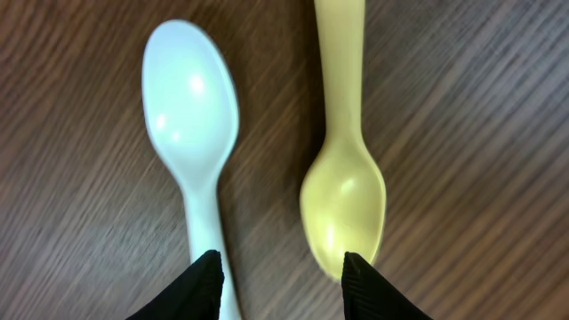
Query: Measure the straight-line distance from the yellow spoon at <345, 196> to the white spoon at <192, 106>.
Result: I get 63 mm.
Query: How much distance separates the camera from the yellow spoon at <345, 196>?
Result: 107 mm.
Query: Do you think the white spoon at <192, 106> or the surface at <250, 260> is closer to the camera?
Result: The white spoon at <192, 106> is closer.
